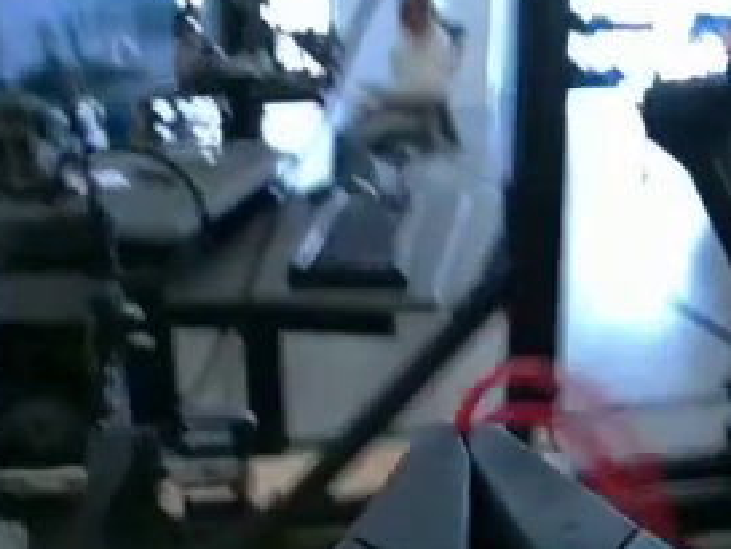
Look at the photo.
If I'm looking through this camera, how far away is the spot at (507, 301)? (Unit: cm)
64.3 centimeters
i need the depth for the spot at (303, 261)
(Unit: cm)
117.3 centimeters
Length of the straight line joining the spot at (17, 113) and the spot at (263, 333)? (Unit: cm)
59.2 centimeters
